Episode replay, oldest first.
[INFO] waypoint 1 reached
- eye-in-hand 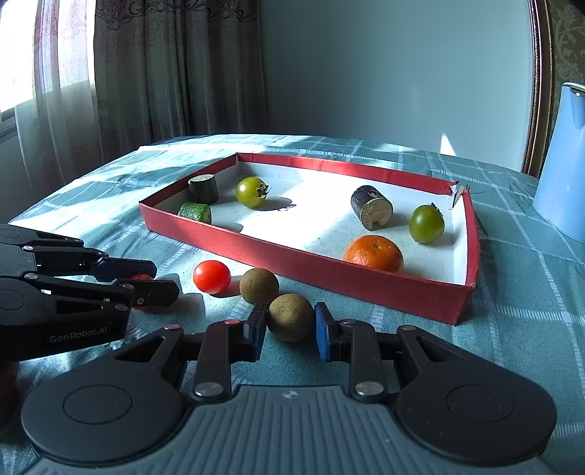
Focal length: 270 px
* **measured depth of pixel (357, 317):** 17.4 cm
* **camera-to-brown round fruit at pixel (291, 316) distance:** 13.2 cm
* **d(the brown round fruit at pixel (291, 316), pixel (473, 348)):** 12.2 cm
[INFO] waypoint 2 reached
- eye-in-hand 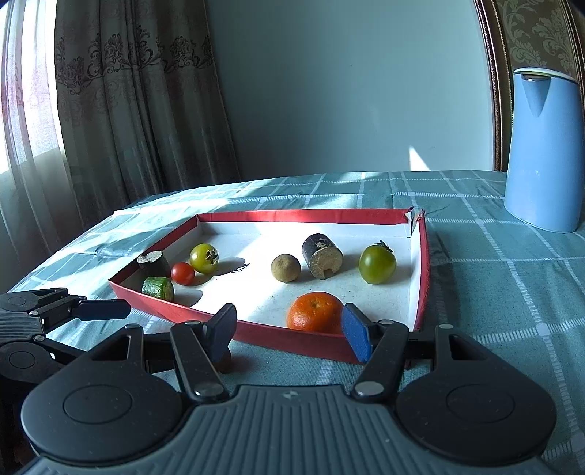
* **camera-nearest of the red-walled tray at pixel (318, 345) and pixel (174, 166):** the red-walled tray at pixel (318, 345)
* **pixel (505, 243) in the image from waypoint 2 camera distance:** 25.4 cm
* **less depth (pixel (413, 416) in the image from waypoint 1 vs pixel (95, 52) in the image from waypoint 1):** pixel (413, 416) in the image from waypoint 1
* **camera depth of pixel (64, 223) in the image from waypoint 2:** 75.4 cm
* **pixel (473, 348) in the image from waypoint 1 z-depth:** 13.8 cm
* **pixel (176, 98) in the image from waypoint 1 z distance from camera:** 89.6 cm
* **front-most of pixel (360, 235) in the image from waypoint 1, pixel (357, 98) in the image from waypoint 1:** pixel (360, 235) in the image from waypoint 1
